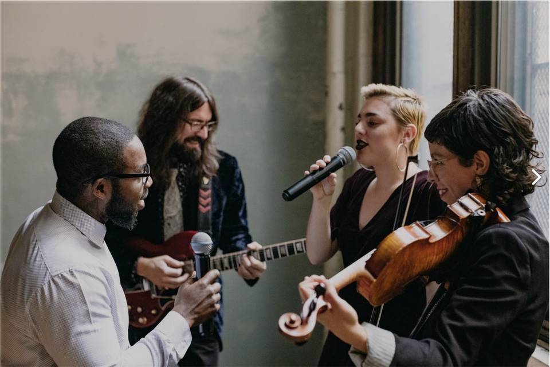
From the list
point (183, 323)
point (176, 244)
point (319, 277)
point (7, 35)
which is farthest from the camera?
point (7, 35)

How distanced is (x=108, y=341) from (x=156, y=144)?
55.0 inches

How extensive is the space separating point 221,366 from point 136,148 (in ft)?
7.39

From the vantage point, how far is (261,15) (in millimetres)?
3428

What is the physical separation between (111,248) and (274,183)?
1280 mm

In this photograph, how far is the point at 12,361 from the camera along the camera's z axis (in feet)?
4.77

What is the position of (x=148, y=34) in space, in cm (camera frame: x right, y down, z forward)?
(-74, -87, 332)

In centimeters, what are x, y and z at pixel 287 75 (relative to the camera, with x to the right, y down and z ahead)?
(8, -66, 351)

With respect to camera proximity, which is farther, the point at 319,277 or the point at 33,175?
the point at 33,175

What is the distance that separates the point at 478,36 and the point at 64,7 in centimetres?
226

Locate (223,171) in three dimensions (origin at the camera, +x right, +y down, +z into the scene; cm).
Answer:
(-25, -6, 274)

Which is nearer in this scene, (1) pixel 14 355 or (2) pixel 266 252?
(1) pixel 14 355

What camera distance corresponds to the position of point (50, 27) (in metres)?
3.23

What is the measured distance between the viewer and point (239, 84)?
136 inches

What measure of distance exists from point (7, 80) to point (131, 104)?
70 centimetres

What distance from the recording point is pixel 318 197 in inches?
80.4

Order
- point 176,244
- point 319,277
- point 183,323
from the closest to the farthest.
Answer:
point 319,277 < point 183,323 < point 176,244

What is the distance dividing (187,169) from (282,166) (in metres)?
1.00

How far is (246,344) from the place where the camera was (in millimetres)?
3533

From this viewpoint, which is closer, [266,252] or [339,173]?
[266,252]

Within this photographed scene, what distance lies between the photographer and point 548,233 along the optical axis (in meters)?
2.05

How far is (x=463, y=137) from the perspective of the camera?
1398 mm

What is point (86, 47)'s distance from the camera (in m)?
3.27
